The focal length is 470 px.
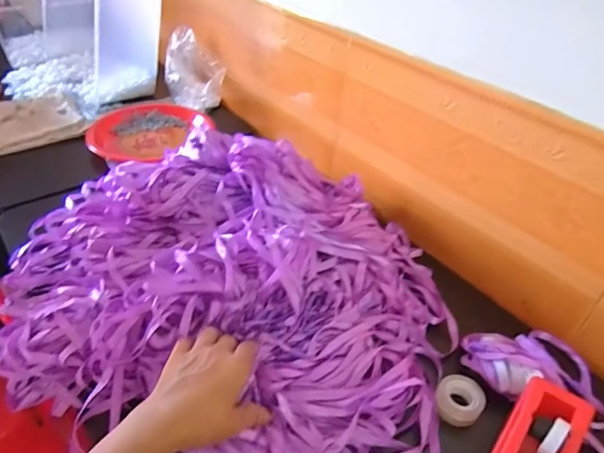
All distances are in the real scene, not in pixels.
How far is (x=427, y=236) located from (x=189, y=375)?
1.476ft

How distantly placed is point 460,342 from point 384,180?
30.3 centimetres

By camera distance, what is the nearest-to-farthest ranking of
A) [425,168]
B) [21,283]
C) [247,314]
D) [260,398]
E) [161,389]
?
[161,389]
[260,398]
[247,314]
[21,283]
[425,168]

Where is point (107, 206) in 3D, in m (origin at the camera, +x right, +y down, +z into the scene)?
(-0.245, -0.025, 0.595)

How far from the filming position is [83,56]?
4.019 feet

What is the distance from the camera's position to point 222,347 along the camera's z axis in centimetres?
45.6

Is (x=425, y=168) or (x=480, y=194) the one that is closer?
(x=480, y=194)

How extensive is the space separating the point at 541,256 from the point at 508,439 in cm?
25.3

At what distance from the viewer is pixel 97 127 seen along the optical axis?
955mm

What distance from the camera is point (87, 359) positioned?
0.490 metres

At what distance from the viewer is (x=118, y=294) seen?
531mm

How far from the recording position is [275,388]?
0.466 m

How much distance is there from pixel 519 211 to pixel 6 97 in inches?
43.67

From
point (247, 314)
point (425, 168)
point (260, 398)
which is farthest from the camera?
point (425, 168)

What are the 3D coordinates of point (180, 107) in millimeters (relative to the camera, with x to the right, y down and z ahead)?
(-266, -261, 1036)

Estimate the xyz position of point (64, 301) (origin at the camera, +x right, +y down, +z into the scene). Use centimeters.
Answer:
(-26.7, 8.4, 53.0)

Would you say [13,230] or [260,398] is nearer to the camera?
[260,398]

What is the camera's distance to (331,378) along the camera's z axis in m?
0.483

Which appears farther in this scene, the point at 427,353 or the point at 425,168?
the point at 425,168

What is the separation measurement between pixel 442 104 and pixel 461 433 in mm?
401

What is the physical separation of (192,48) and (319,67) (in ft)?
1.298

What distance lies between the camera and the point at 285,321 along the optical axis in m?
0.520

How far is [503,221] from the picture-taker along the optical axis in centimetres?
62.1
